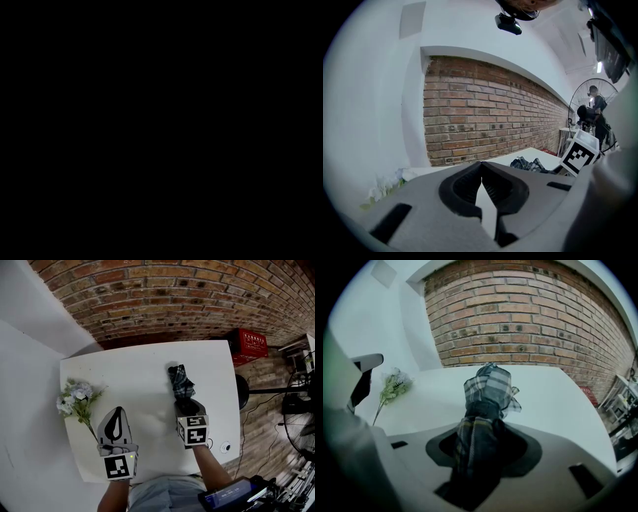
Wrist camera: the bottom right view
The range from the camera to the spot at (x=529, y=373) is 21.9 cm.
The z-distance from the camera to the umbrella at pixel (x=487, y=390) is 9.7 cm.
The range from the camera to the spot at (x=529, y=358) is 42.8 cm.
Seen from the camera, the spot at (x=439, y=395) lies at a depth of 18.8 cm.
Seen from the camera, the spot at (x=516, y=359) lies at a depth of 45.1 cm.
The distance between the lens and the spot at (x=529, y=384) is 17.9 cm.
